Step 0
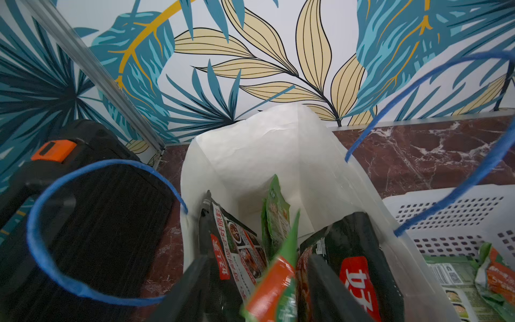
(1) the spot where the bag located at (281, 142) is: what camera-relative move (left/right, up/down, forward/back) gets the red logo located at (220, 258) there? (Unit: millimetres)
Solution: right by 82, up by 132 and forward by 99
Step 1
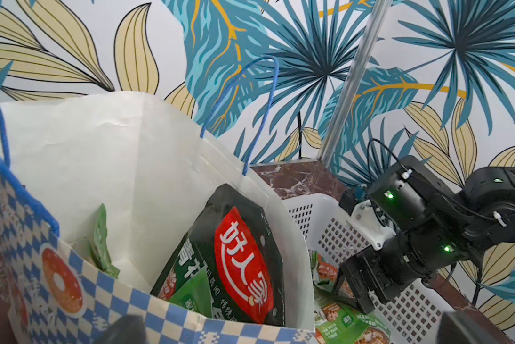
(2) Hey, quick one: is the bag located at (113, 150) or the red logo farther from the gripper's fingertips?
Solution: bag
